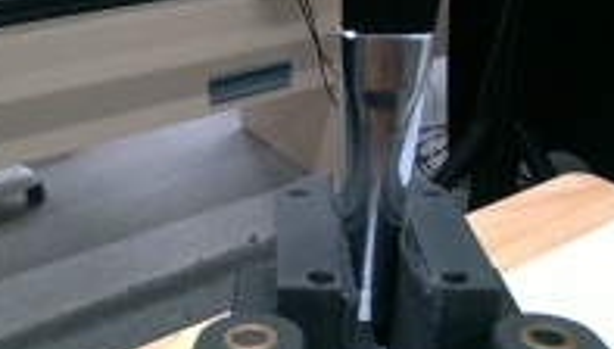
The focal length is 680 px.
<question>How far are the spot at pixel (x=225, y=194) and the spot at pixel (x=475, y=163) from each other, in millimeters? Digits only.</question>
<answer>670</answer>
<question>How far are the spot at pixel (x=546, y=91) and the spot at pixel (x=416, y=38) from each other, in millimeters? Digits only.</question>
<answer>1548</answer>
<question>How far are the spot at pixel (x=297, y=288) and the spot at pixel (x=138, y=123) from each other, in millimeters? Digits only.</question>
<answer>1428</answer>
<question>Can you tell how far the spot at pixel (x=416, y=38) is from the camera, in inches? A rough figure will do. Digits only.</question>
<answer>3</answer>
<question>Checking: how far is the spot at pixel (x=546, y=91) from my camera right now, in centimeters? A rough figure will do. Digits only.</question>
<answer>153</answer>
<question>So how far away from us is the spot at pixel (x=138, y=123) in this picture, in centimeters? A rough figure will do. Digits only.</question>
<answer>146</answer>
